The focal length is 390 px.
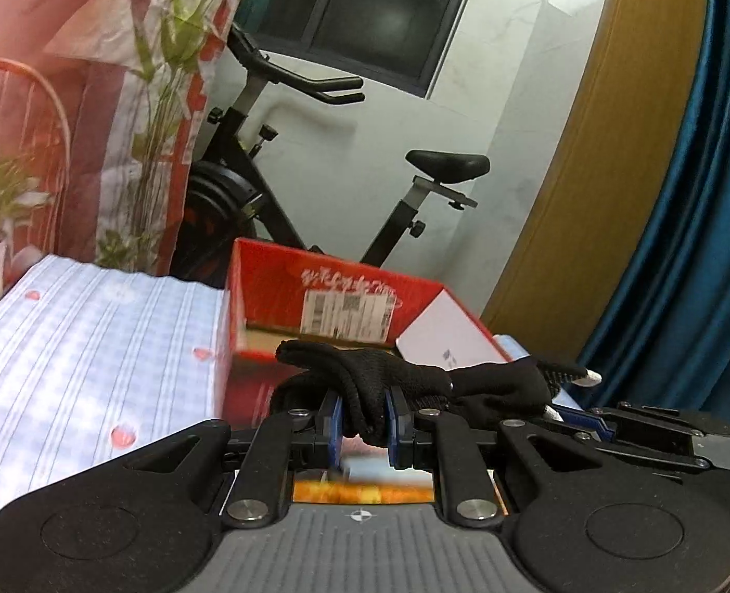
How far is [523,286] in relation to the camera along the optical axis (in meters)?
0.860

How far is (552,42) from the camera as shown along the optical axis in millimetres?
931

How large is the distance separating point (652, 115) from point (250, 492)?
1048 mm

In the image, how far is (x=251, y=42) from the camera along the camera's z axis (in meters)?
0.970

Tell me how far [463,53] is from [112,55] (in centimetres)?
115.0

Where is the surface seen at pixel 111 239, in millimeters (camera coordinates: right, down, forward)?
(-532, -122, 685)

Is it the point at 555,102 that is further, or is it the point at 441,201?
the point at 441,201

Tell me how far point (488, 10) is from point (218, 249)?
50.19 inches

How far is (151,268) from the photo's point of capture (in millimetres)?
914

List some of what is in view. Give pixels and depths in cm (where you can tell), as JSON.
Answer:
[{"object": "orange patterned cloth", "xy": [364, 492], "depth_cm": 24.1}, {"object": "black knit glove", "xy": [411, 382], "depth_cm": 14.7}, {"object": "open red cardboard box", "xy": [338, 305], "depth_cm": 51.9}, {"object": "exercise bike", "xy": [252, 178], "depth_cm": 107.1}, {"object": "blue checked cloth", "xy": [83, 346], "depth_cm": 35.1}, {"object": "blue curtain", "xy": [707, 211]}]

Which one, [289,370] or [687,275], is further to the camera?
[687,275]

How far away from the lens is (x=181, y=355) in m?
0.412

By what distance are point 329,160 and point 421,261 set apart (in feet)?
1.662

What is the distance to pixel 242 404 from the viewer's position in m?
0.285

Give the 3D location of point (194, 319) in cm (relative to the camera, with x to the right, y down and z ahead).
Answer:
(-22.5, 2.9, 48.1)

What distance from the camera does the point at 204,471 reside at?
0.072 m

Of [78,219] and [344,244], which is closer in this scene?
[78,219]

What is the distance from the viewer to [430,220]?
1404 mm
